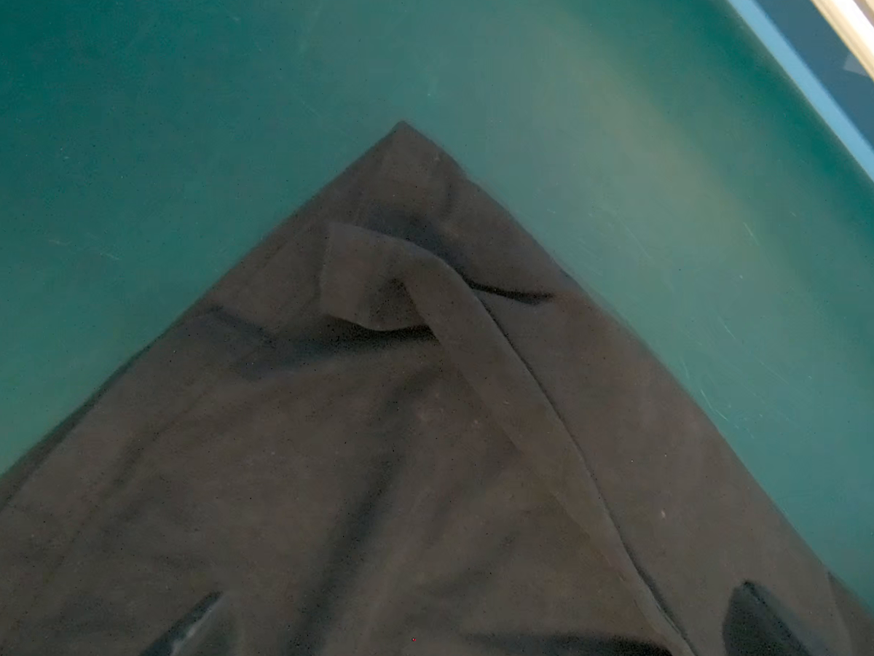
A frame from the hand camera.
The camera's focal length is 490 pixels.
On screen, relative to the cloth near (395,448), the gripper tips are lower.
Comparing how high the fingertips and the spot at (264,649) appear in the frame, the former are higher.
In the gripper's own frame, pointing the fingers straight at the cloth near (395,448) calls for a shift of 4 cm left and 7 cm down.
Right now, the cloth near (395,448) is 13 cm from the gripper tips.
